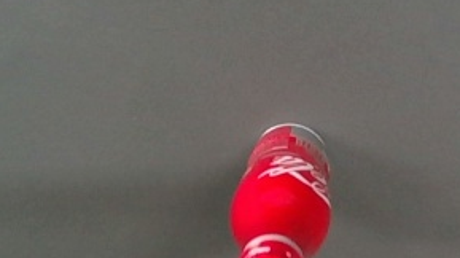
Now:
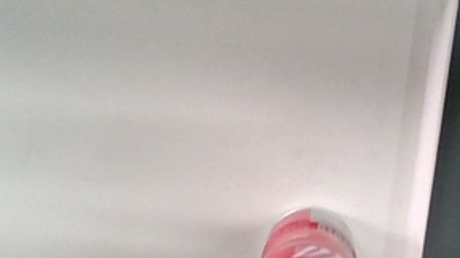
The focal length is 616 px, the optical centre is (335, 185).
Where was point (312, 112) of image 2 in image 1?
out of view
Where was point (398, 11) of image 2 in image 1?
out of view
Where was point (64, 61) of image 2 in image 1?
out of view
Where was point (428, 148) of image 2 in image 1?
out of view
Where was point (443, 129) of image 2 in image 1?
out of view
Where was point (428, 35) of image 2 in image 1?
out of view
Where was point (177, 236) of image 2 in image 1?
out of view
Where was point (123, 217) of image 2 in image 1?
out of view
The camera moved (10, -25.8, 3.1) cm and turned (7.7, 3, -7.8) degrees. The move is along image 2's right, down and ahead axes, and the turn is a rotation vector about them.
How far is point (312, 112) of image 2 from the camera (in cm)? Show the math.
Same point in image 1: out of view, so can't triangulate
Depth ≈ 32.9 cm
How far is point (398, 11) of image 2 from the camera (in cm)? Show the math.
Same point in image 1: out of view, so can't triangulate
Depth ≈ 32.0 cm
